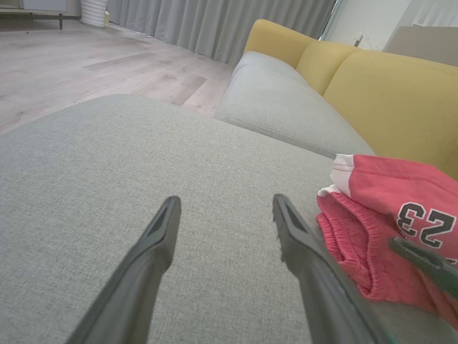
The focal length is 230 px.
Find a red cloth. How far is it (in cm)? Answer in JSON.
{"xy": [391, 197], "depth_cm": 20.7}
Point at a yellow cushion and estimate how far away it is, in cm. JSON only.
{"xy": [440, 115], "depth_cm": 63.8}
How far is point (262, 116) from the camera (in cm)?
67.8
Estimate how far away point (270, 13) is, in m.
3.14
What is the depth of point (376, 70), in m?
1.04
